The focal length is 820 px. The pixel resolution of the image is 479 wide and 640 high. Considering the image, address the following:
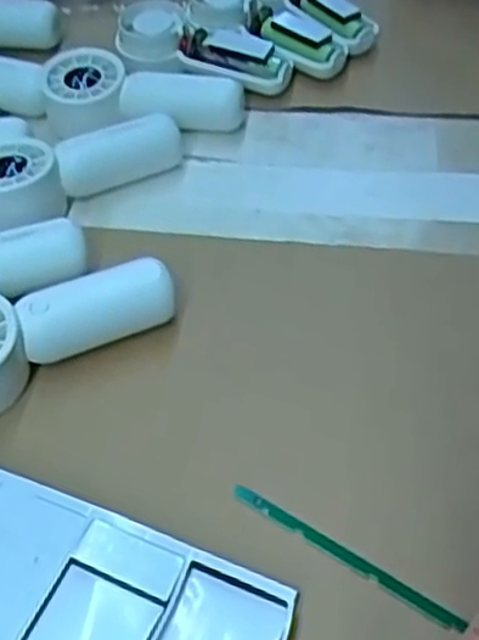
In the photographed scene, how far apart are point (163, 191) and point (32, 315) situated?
11.8 cm

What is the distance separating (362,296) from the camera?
0.382 metres

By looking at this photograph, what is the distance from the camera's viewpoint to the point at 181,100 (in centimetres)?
44.7

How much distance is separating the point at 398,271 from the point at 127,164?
0.151 metres

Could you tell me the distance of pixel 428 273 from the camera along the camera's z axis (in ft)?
1.265

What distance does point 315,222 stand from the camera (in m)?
0.409

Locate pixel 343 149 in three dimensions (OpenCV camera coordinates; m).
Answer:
(0.057, -0.094, 0.442)

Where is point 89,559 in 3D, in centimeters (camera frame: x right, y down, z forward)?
(-4.9, 7.8, 28.5)

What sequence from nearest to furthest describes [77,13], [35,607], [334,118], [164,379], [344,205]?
[35,607] < [164,379] < [344,205] < [334,118] < [77,13]

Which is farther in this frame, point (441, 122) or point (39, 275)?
point (441, 122)

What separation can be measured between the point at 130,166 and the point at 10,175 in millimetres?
62

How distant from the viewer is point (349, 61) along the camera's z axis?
489mm

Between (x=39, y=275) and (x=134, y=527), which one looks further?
(x=39, y=275)

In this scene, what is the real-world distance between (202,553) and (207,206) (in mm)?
191

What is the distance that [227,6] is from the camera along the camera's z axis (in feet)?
1.614

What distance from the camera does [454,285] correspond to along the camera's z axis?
382 millimetres

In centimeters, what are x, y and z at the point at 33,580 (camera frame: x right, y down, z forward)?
(-6.6, 8.4, 28.1)

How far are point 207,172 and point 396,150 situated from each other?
0.343 ft

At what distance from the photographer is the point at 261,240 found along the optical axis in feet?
1.320

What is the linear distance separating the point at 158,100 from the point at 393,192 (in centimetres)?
13.9

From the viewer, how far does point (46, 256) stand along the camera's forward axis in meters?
0.369

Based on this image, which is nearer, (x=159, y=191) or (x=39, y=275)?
(x=39, y=275)

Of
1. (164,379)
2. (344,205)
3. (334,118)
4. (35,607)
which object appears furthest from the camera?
(334,118)
